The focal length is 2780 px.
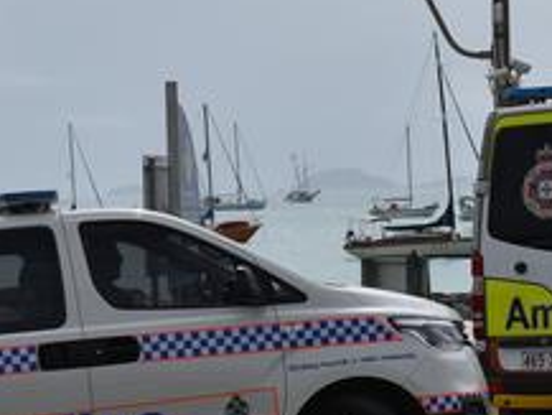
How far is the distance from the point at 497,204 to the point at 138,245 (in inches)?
149

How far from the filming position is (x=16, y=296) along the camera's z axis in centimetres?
1655

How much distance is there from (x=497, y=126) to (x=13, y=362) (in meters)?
4.87

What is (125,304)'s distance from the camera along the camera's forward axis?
16.7 meters

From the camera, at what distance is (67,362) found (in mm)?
16484

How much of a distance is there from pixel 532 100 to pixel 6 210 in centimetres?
481

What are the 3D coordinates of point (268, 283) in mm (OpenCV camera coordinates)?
(-47, 466, 16985)

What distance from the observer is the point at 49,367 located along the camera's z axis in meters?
16.4

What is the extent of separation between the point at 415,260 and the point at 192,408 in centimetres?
1544

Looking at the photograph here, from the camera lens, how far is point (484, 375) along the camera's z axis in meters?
18.7

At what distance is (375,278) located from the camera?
31.5 metres

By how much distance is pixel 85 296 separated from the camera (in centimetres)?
1660

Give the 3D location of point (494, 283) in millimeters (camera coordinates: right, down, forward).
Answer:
(1547, 539, 19754)

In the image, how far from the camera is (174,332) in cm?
1669

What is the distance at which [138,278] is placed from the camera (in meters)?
16.8

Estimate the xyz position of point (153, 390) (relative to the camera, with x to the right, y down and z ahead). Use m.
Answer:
(-0.73, 1.09, 16.62)

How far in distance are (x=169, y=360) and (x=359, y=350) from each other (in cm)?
120

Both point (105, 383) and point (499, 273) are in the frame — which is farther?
point (499, 273)

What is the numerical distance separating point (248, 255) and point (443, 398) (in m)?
1.51

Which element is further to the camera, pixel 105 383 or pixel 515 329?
pixel 515 329

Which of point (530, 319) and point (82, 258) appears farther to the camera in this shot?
point (530, 319)
